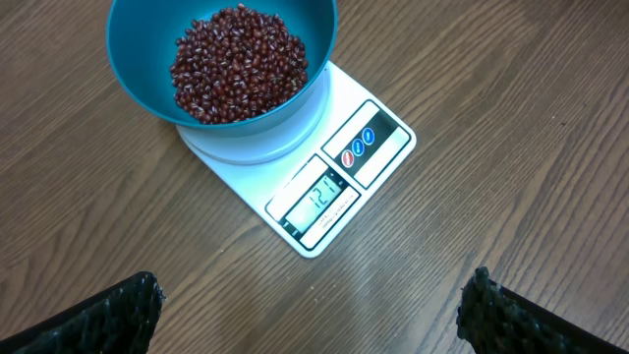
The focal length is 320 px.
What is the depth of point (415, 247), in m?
0.285
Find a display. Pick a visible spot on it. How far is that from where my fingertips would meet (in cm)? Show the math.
Where the fingertips would meet: at (313, 291), depth ≈ 9.5 cm
Display: at (315, 202), depth ≈ 27.8 cm
Ahead = object depth - fingertip depth = 27.8 - 9.5 = 18.3 cm
Right of the fingertips ≈ 0.1 cm
Down from the fingertips ≈ -1.3 cm
Straight-line distance = √(ahead² + right² + down²) = √(18.3² + 0.1² + (-1.3)²) = 18.3 cm
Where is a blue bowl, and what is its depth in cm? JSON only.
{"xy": [147, 24], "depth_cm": 26.0}
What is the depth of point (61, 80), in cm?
33.5
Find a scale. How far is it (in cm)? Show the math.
Pixel: (307, 170)
Edges: (242, 198), (354, 80)
Apparent size = √((354 - 242)² + (198 - 80)²) = 163 px
Actual size ≈ 15.0 cm
Distance = focal length · actual size / apparent size = 320 · 15.0 / 163 = 29.4 cm
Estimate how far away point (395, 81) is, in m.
0.325
